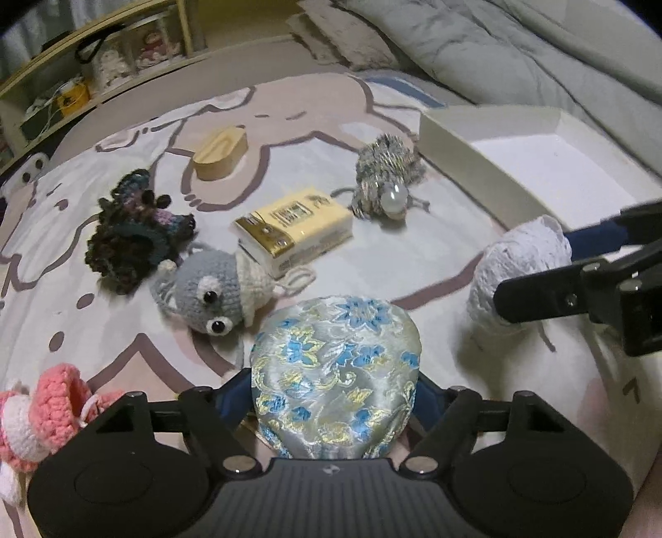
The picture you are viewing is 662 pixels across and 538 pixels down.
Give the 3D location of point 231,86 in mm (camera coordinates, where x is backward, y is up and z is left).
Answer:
(-524, 467, 215)

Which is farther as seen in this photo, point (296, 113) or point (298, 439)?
point (296, 113)

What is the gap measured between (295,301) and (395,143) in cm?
18.1

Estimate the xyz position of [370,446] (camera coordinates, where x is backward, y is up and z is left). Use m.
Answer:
(-0.110, -0.056, -0.015)

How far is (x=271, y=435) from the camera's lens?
11.8 centimetres

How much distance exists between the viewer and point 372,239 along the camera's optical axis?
9.32 inches

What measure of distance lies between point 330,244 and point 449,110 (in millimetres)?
224

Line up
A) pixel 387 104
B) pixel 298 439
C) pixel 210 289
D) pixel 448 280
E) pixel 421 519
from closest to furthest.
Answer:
pixel 421 519 → pixel 298 439 → pixel 210 289 → pixel 448 280 → pixel 387 104

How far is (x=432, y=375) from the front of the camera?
0.168 m

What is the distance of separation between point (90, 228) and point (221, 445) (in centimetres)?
32.7

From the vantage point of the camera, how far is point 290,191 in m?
0.273

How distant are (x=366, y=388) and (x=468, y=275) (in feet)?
0.444

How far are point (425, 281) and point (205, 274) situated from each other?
0.143 m

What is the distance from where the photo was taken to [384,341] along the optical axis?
0.136 metres

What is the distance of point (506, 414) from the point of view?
83 mm

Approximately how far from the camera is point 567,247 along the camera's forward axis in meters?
0.132

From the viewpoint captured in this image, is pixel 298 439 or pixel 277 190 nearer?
pixel 298 439

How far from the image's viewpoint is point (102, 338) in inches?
7.17

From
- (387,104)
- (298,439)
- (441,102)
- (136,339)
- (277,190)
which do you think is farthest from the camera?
(441,102)

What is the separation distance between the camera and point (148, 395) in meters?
0.157

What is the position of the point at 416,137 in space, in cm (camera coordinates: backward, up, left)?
(-32.5, 19.8, -10.3)

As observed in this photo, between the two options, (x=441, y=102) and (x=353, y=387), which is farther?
(x=441, y=102)

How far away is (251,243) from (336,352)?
4.57 inches
